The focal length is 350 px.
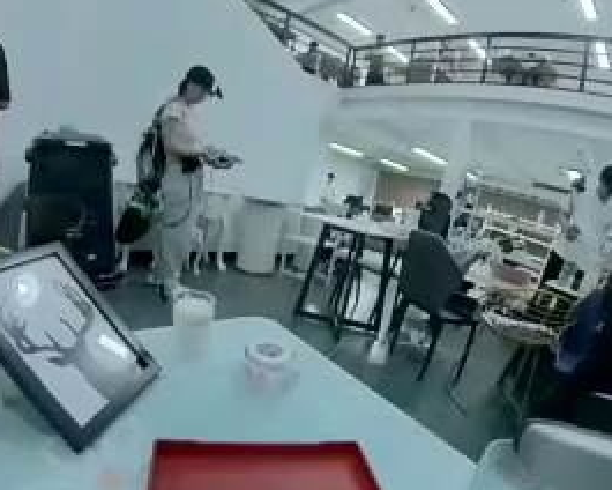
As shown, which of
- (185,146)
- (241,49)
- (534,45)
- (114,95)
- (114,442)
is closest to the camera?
(114,442)

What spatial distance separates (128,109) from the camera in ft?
8.11

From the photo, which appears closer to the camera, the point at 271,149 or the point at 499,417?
the point at 499,417

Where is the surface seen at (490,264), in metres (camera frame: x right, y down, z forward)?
(2.076, 0.155, 3.740)

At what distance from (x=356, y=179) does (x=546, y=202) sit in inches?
100.52

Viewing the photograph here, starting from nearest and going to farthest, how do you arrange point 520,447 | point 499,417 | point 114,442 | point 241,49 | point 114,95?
point 520,447 < point 114,442 < point 499,417 < point 114,95 < point 241,49

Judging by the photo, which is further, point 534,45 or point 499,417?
point 534,45

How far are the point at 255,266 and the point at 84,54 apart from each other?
220.0 cm

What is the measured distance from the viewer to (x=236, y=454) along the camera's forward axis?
10.44 inches

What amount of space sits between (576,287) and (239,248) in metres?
2.64

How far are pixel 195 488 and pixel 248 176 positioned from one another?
3.20 metres

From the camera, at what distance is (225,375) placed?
1.316ft

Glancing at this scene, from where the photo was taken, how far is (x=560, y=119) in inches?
130.40

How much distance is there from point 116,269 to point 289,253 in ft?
5.70

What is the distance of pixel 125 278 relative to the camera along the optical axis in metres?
2.32

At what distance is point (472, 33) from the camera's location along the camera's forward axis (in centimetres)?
411.1

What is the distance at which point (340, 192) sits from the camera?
5.23 metres

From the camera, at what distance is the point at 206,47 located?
2.83m

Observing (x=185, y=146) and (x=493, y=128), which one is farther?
(x=493, y=128)

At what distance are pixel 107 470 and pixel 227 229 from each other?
300.9cm

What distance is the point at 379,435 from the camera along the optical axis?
340 millimetres

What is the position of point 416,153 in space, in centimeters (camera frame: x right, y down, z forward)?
(150.9, -128.2, 481.4)

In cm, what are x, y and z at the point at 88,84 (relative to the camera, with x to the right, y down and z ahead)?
(-150.9, -122.2, 225.0)
